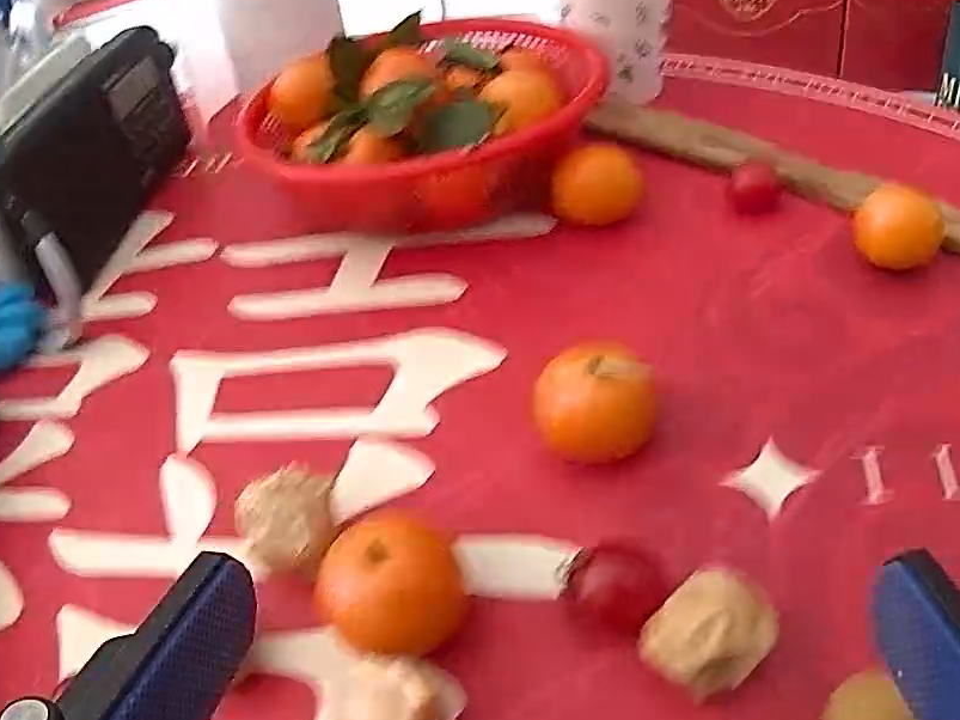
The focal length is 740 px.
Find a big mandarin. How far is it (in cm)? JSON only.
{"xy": [389, 587], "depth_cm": 15.8}
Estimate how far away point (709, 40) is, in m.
1.261
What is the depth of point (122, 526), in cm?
20.5
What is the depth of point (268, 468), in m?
0.220
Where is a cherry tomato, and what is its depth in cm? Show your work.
Location: (615, 587)
Edges: (588, 620), (642, 548)
Size in the image = √((642 − 588)² + (620 − 548)²) = 90 px
True size ≈ 2.1 cm
Depth = focal length × true size ÷ size in the image = 740 × 2.1 ÷ 90 = 17.3 cm
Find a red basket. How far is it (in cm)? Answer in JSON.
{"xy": [482, 182], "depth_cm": 27.3}
